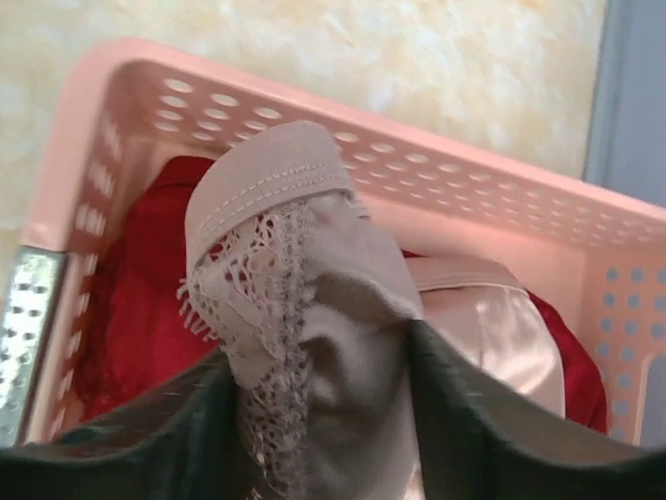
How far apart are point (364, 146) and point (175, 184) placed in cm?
7.9

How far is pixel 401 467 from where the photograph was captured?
134 mm

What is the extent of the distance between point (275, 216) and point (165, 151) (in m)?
0.135

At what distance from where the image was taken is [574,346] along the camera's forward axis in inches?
11.48

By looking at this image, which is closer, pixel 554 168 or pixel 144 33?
pixel 144 33

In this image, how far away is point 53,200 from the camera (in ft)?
0.482

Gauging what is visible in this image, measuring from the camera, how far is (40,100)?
222 millimetres

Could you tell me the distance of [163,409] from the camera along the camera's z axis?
85mm

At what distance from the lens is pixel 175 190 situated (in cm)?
21.7

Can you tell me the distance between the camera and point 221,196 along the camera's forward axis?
0.420 ft

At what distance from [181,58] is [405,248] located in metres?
0.155

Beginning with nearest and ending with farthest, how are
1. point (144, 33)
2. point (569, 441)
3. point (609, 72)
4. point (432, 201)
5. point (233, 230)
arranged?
point (569, 441)
point (233, 230)
point (144, 33)
point (432, 201)
point (609, 72)

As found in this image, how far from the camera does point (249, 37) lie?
25.4cm

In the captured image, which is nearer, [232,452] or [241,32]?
[232,452]

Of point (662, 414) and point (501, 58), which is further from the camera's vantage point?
point (501, 58)

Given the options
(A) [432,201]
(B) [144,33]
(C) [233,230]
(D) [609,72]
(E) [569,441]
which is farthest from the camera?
(D) [609,72]

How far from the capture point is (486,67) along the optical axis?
0.303 metres

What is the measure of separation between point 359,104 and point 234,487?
209 mm

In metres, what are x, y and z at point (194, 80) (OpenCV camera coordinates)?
(-0.043, -0.052, 0.167)

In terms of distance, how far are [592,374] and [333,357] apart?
9.08 inches

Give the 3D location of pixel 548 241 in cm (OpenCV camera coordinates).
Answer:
(12.7, -0.5, 31.0)

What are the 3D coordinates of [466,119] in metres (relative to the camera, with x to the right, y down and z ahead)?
(0.075, -0.073, 0.297)
